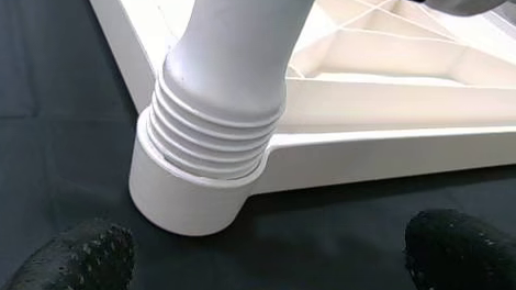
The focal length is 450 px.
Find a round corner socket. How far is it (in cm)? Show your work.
Position in the image: (187, 204)
Opposite edges: (133, 159), (244, 202)
Apparent span = √((244 − 133)² + (202 − 159)²) = 119 px
Real span ≈ 4.7 cm
Depth = focal length × real span ÷ apparent span = 450 × 4.7 ÷ 119 = 17.8 cm
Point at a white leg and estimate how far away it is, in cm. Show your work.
Position in the image: (206, 125)
Opposite edges: (171, 53), (284, 90)
Apparent span = √((284 − 171)² + (90 − 53)²) = 119 px
Real span ≈ 4.0 cm
Depth = focal length × real span ÷ apparent span = 450 × 4.0 ÷ 119 = 15.1 cm
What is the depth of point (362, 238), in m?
0.215
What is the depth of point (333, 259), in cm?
20.0
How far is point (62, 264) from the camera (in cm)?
7.4
